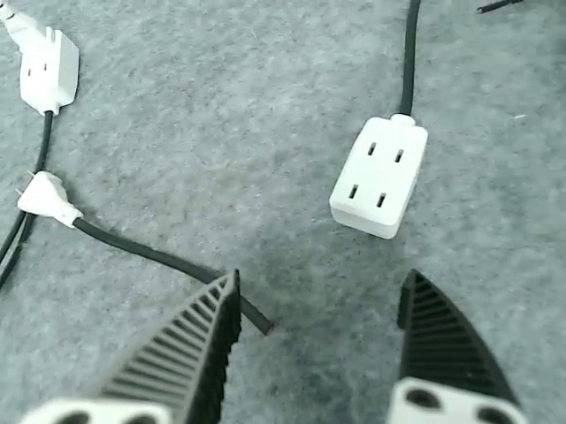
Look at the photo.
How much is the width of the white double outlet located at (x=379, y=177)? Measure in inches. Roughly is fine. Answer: 1 in.
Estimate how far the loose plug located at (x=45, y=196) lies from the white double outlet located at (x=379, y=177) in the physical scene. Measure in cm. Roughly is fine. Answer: 16 cm.
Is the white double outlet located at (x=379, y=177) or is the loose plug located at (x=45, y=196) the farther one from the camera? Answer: The loose plug.
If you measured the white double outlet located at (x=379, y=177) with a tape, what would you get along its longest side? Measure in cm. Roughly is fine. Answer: 5 cm.
